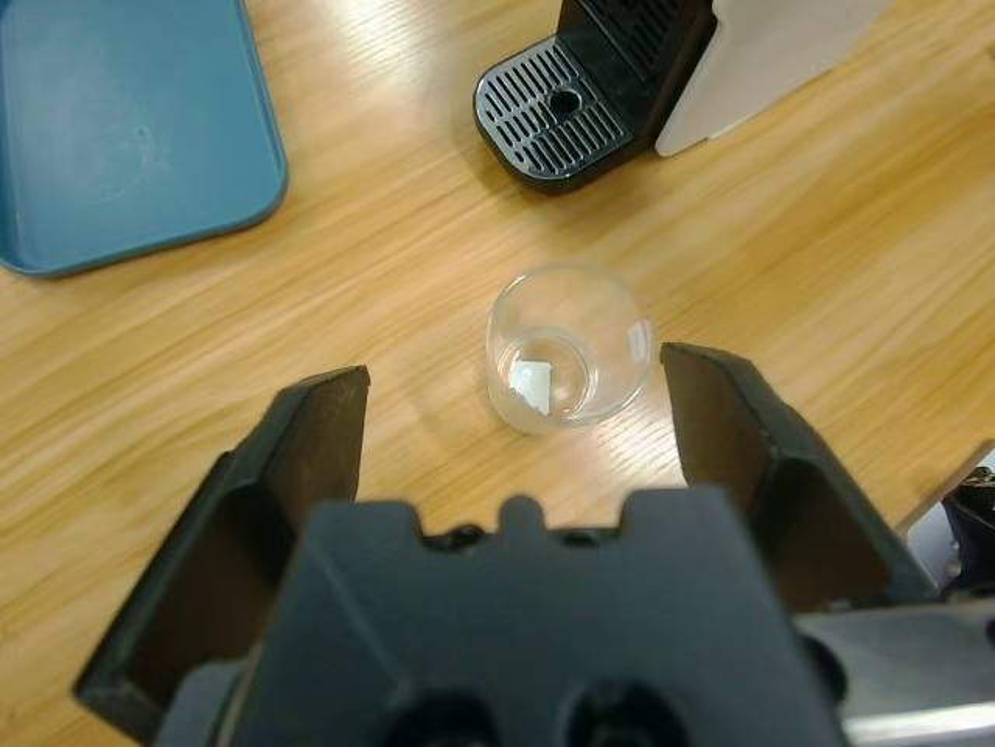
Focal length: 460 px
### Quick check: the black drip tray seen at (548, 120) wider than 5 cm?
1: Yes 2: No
1

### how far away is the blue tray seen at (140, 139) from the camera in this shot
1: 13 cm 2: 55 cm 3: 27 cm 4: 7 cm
3

